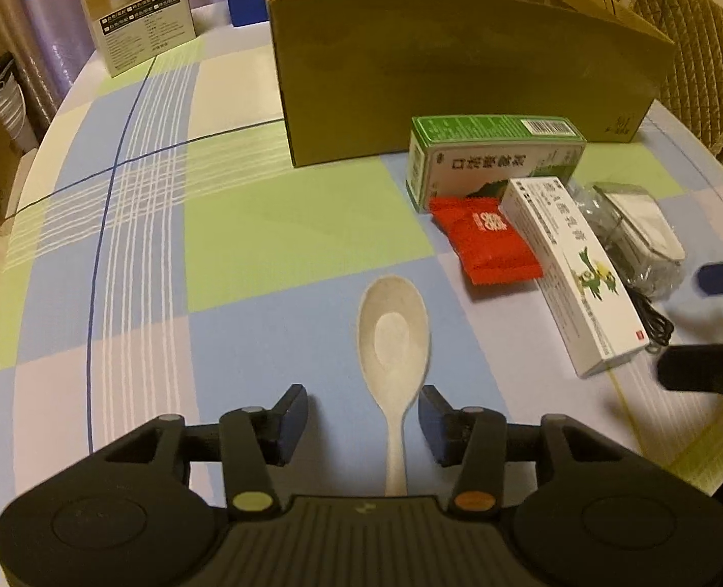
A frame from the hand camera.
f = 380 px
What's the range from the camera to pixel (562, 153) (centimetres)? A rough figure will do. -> Roughly 21 cm from the viewpoint.
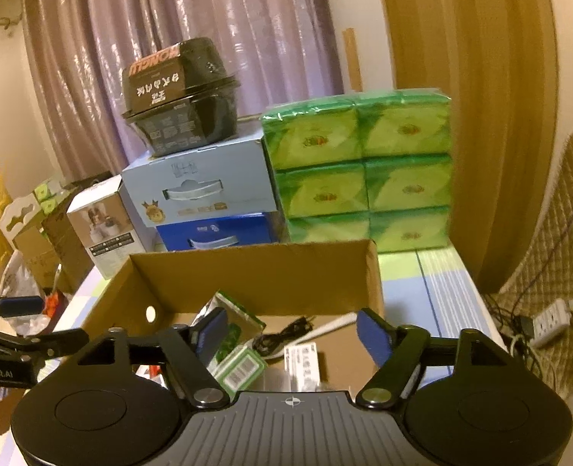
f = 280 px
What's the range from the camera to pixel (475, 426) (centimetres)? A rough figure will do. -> Roughly 4 cm from the viewpoint.
